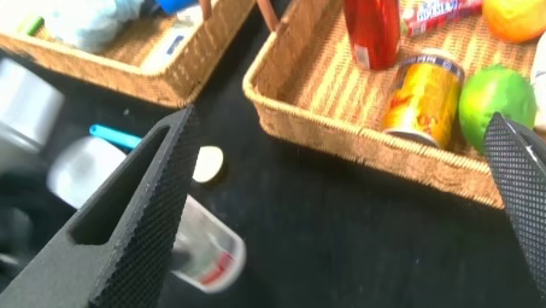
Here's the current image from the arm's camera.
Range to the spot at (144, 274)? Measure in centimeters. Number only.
9.1
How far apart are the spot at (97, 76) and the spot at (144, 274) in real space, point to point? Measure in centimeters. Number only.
48.8
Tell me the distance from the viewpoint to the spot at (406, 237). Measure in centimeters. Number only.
35.2
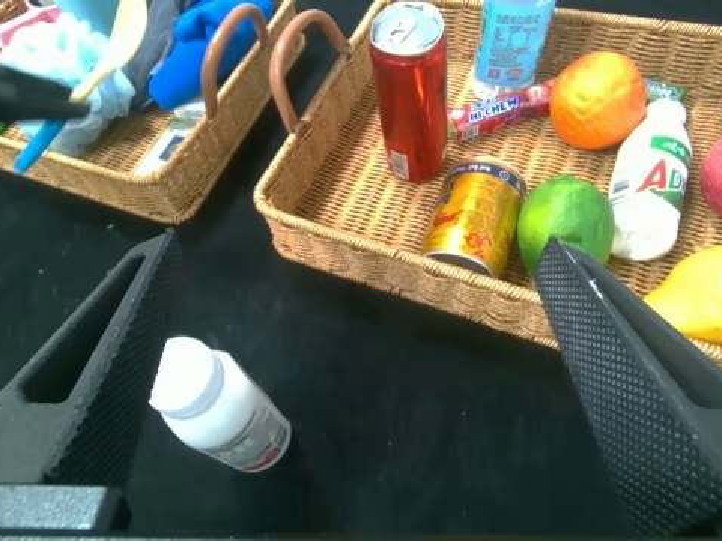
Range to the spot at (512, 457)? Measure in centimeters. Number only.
34.3
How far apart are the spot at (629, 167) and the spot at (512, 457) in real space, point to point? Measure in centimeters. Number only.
24.0
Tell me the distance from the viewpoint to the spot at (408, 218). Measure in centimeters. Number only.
44.6
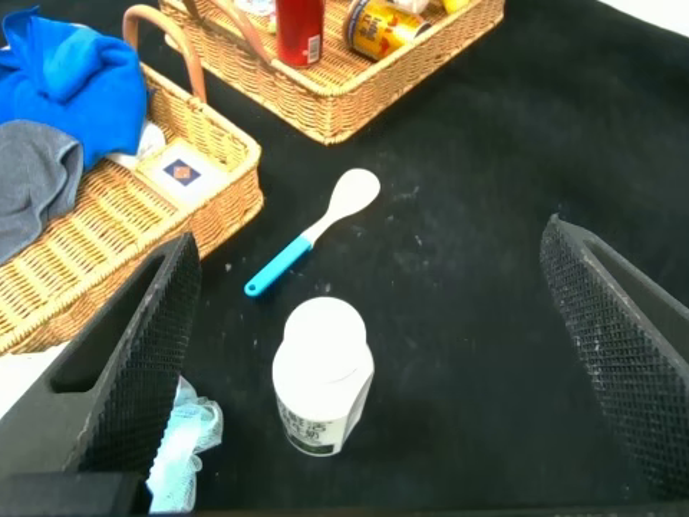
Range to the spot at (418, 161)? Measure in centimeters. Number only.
50.2
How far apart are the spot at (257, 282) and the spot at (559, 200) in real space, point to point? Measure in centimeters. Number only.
32.0
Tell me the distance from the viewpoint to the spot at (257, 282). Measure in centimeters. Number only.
38.8
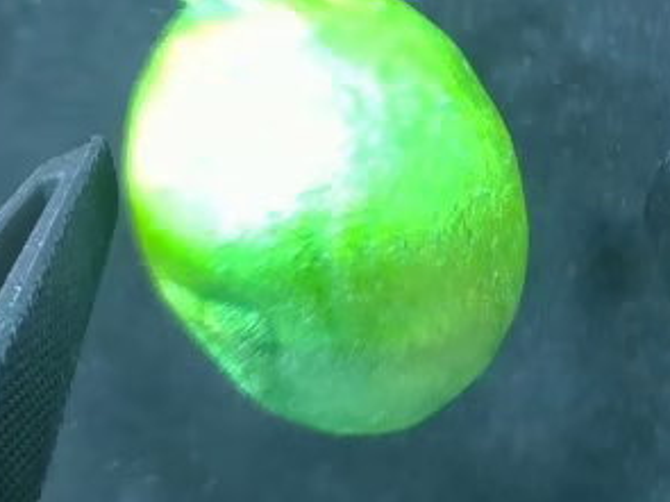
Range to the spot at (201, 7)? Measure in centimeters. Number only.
10.5
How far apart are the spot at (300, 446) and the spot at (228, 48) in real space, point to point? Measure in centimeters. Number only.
11.3
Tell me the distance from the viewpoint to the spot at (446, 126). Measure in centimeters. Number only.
10.2
